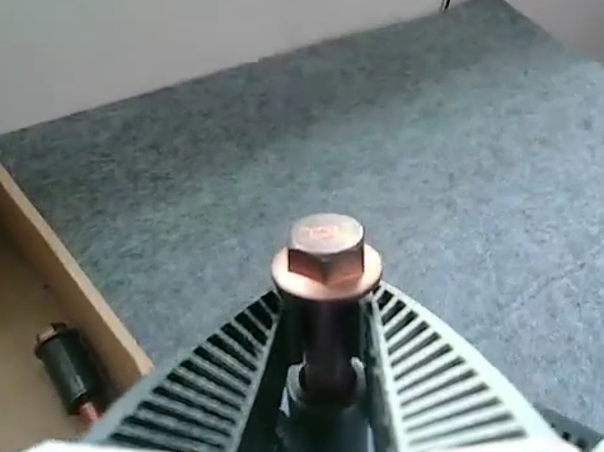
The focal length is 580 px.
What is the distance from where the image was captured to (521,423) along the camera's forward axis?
8.3 cm

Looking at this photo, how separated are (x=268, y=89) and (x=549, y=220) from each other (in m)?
0.229

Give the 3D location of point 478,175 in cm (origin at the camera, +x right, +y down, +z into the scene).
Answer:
(12.5, -3.6, 40.3)

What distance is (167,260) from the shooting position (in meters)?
0.322

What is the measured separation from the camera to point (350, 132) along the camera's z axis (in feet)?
1.384

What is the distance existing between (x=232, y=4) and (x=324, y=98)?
0.100 meters

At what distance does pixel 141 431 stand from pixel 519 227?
1.080 ft

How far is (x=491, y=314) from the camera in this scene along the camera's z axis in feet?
1.070

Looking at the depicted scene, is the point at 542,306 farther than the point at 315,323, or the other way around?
the point at 542,306

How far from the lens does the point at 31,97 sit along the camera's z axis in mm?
397

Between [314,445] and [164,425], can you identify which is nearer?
[164,425]

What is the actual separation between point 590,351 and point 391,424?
0.269 m

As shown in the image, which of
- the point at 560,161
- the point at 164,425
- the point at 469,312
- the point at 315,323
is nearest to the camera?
the point at 164,425

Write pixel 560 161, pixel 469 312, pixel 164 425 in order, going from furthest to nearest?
1. pixel 560 161
2. pixel 469 312
3. pixel 164 425

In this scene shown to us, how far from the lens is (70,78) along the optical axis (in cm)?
40.6

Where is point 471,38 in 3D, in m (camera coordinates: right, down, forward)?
(0.165, -0.183, 0.548)

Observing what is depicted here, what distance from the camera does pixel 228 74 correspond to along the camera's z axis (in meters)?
0.458

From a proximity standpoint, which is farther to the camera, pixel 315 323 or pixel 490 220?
pixel 490 220

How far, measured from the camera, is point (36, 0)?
0.358m

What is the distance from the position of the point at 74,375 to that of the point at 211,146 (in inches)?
7.16

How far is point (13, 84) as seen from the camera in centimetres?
38.7

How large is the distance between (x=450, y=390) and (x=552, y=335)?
10.18 inches

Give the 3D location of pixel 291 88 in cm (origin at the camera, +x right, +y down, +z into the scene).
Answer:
(-0.8, -11.0, 45.5)
